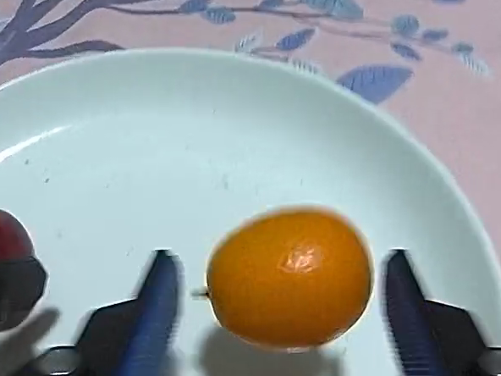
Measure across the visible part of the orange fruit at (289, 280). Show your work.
Real size ≈ 3.4 cm
Endpoints: (289, 207), (289, 350)
Size in pixels = 350 − 207 = 143 px
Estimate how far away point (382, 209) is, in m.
0.203
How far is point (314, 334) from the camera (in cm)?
11.5
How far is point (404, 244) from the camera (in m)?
0.193
